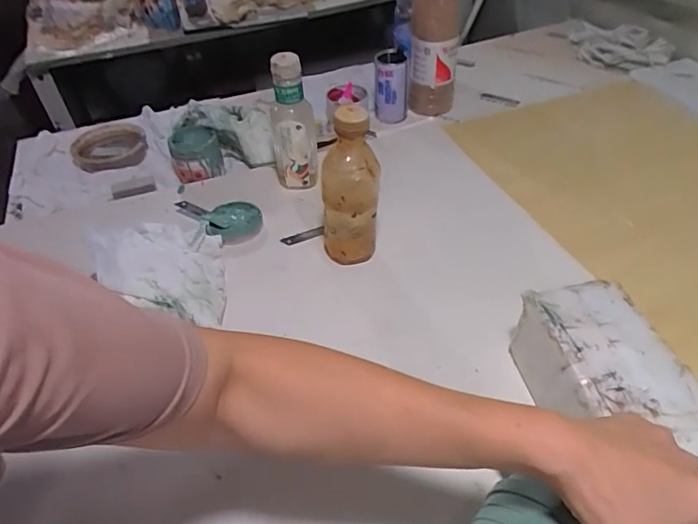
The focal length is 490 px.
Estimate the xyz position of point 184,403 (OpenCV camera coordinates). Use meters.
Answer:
(-0.090, 0.077, 0.269)

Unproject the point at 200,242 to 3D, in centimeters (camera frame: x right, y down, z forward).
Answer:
(-20.3, -2.6, 66.9)

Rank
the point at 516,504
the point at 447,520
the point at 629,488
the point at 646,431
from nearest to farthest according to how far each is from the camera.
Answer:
the point at 629,488, the point at 646,431, the point at 516,504, the point at 447,520

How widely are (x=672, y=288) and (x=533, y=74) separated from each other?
63.5 cm

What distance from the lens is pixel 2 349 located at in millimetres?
201

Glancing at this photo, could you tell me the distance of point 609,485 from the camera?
27.1 cm

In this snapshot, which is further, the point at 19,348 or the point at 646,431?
the point at 646,431

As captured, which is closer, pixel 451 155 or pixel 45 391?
pixel 45 391

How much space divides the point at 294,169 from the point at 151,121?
0.415 metres

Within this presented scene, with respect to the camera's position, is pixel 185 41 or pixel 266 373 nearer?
pixel 266 373

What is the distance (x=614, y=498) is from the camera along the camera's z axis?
268 mm

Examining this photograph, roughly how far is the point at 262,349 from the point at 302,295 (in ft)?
1.169

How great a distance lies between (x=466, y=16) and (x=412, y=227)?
49.90 inches

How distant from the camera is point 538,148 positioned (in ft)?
2.689

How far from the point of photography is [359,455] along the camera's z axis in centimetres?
31.1

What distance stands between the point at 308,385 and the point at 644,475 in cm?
19.9

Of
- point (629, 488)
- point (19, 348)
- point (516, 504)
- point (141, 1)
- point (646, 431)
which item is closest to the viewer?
point (19, 348)

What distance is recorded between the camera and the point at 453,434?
0.297m

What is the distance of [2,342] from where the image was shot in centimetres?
20.1

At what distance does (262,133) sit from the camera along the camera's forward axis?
2.709ft

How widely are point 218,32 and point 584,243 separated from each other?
118.2cm

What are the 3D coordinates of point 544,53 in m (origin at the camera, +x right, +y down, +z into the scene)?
(0.459, -0.487, 1.150)

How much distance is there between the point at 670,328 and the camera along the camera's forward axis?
1.945ft
